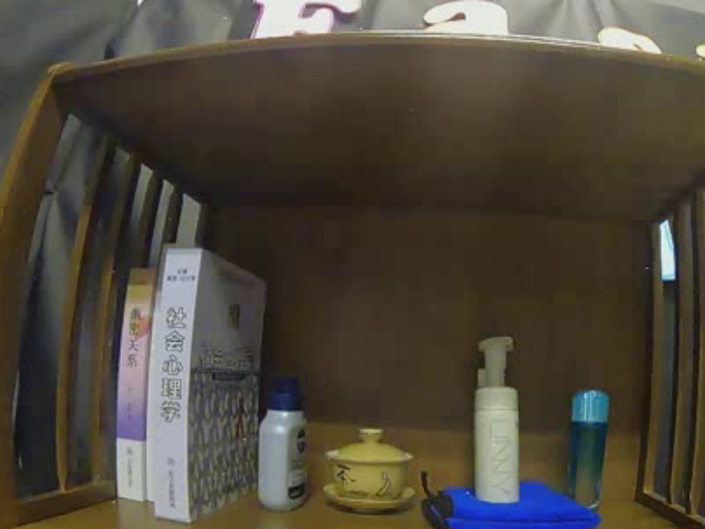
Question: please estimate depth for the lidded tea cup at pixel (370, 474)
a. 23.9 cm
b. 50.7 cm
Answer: b

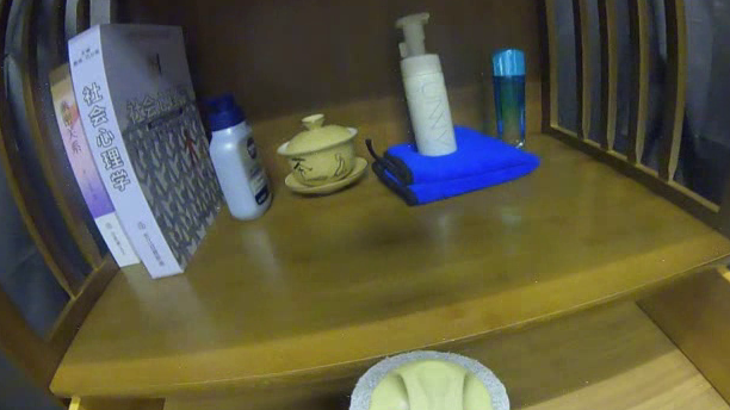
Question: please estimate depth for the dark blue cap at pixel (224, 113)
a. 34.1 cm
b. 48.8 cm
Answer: a

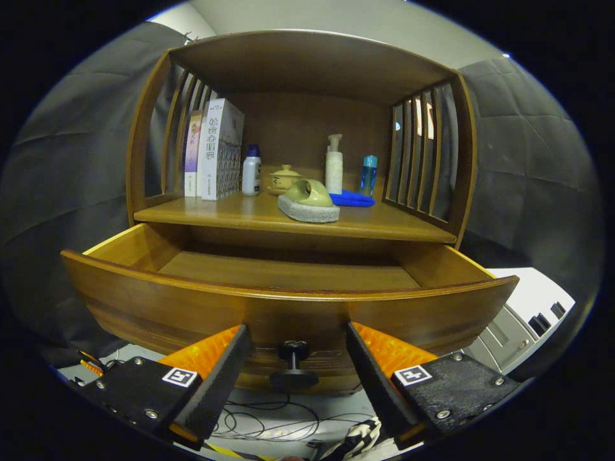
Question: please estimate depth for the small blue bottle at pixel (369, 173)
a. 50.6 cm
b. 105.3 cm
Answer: a

